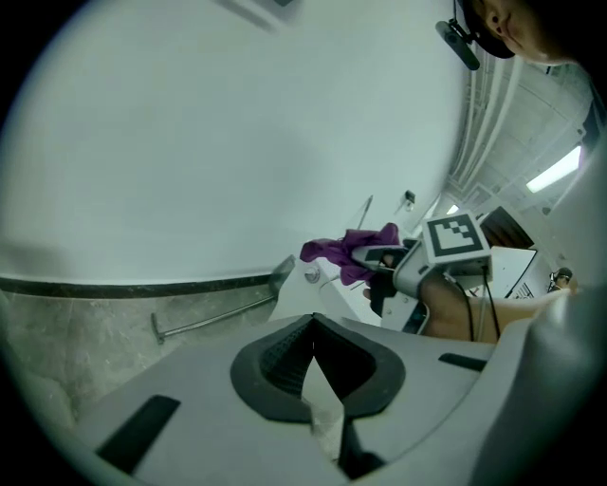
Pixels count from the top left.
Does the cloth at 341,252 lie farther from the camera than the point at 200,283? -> no
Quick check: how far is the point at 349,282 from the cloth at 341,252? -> 0.060m
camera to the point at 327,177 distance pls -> 0.594m
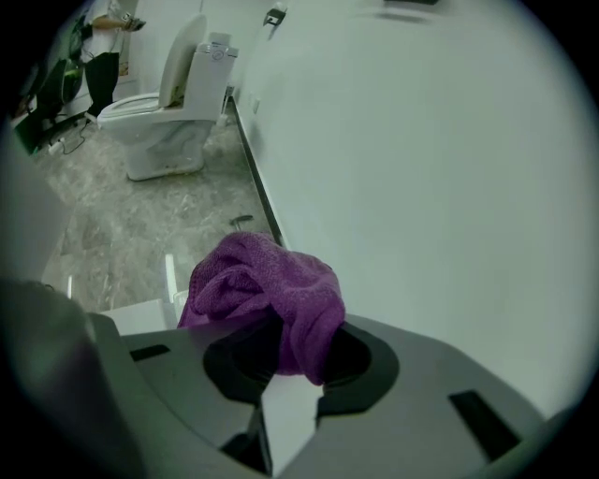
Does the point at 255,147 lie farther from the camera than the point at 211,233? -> yes
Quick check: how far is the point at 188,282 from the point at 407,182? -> 0.774m
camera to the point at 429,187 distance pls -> 0.198m
